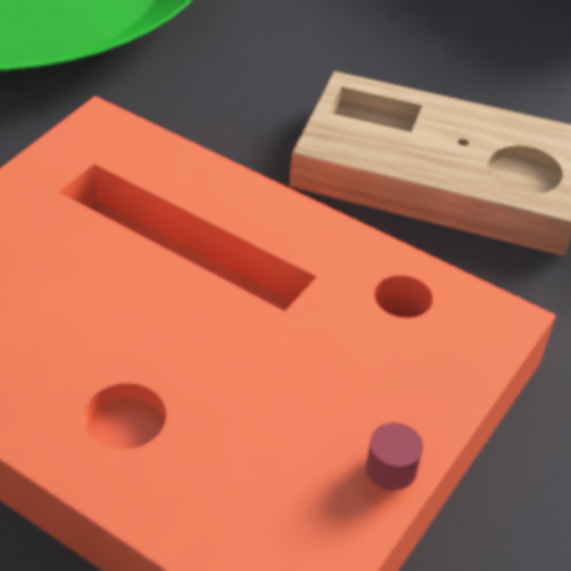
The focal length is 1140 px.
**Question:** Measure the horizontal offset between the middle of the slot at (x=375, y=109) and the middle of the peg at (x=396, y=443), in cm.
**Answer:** 17

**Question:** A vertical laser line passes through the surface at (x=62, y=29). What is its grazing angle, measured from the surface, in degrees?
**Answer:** 90

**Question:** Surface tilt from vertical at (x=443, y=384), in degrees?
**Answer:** 90

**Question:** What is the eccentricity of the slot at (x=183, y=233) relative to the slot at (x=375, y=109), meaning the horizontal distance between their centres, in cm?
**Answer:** 11

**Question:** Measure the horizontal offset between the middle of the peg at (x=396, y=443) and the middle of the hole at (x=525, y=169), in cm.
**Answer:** 15

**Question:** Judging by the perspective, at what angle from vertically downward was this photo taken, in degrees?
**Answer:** 43

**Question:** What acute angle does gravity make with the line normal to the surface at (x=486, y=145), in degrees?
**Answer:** 1

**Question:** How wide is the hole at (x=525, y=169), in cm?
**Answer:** 3

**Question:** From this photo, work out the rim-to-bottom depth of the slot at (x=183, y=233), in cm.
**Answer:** 2

